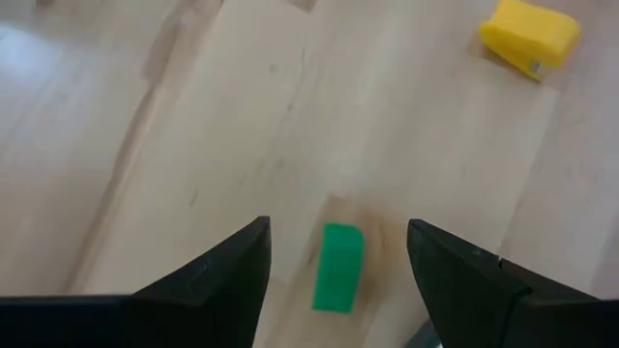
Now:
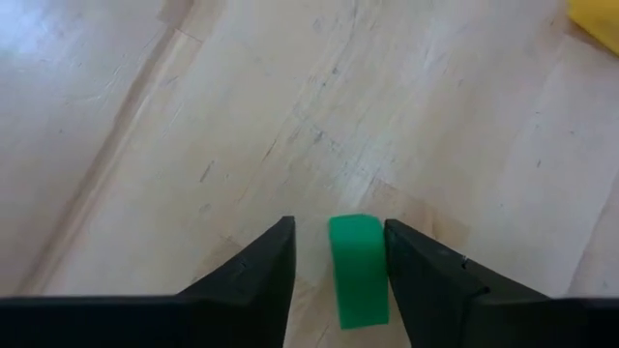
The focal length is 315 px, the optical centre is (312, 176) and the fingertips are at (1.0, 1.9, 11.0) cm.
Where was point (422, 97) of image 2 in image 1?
[366, 119]
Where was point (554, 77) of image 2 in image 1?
[475, 92]
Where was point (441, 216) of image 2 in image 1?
[386, 218]
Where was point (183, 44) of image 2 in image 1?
[163, 97]
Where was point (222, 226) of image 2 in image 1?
[213, 234]
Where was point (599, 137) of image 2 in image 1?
[513, 141]
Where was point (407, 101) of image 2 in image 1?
[353, 123]
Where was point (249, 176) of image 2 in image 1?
[230, 198]
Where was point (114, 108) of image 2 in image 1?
[114, 152]
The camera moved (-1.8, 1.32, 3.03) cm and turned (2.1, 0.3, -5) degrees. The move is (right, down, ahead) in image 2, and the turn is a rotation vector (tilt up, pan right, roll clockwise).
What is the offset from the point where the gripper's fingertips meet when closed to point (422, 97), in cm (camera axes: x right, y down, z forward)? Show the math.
In image 1: (366, 119)
Lens distortion: small
With the camera's turn undone = (366, 119) rotated by (-2.1, -0.3, 5) degrees = (368, 136)
Shift in x = 368 − 422 = -54 px
Pixels from centre = 368 − 312 = 56 px
Depth = (focal length × move right − pixels from centre × move ahead) ÷ shift = (315 × (-1.8) − 56 × 3.03) ÷ (-54) = (-567 − 169.68) ÷ (-54) = -736.68 ÷ (-54) = 13.6 cm
Right of the camera = (x − centre x) × depth ÷ focal length = (422 − 312) × 13.6 ÷ 315 = 4.7 cm
Down from the camera = (y − centre y) × depth ÷ focal length = (97 − 176) × 13.6 ÷ 315 = -3.4 cm
Offset = (right, down, depth) − fingertips = (4.7, -3.4, 13.6) − (1.0, 1.9, 11.0) = (3.7, -5.3, 2.6) cm
Between the fingers? no
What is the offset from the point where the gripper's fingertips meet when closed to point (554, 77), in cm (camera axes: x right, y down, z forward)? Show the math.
In image 1: (475, 92)
Lens distortion: small
With the camera's turn undone = (475, 92) rotated by (-2.1, -0.3, 5) degrees = (478, 119)
Shift in x = 478 − 554 = -76 px
Pixels from centre = 478 − 312 = 166 px
Depth = (focal length × move right − pixels from centre × move ahead) ÷ shift = (315 × (-1.8) − 166 × 3.03) ÷ (-76) = (-567 − 502.98) ÷ (-76) = -1069.98 ÷ (-76) = 14.1 cm
Right of the camera ≈ 11.0 cm
Down from the camera ≈ -4.5 cm
Offset = (right, down, depth) − fingertips = (11.0, -4.5, 14.1) − (1.0, 1.9, 11.0) = (10.0, -6.4, 3.1) cm
Between the fingers? no
